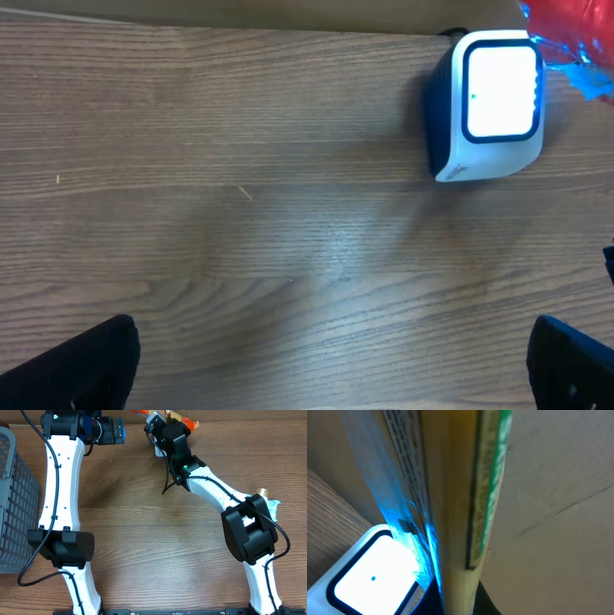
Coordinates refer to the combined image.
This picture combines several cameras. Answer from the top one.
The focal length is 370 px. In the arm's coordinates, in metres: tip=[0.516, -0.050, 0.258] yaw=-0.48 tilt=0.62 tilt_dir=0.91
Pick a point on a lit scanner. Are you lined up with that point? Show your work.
Lit scanner: at (498, 95)
Spot straight below the gripper: (291, 283)
Error right in the image ≈ 0.172 m
Error up in the image ≈ 0.164 m
Image right, in the arm's axes = (cos(yaw), sin(yaw)) = (cos(-0.48), sin(-0.48)) = (0.887, -0.462)
Image up, in the arm's axes = (-sin(yaw), cos(yaw)) = (0.462, 0.887)
Move = error right × image right + error up × image up = 0.172 × (0.887, -0.462) + 0.164 × (0.462, 0.887) = (0.228, 0.066) m
Goal = tip + move = (0.516, -0.050) + (0.228, 0.066) = (0.744, 0.016) m
Distance to move = √(0.228² + 0.066²) = 0.237 m
Lined up (within 0.02 m)? 0.237 ≥ 0.02, so no
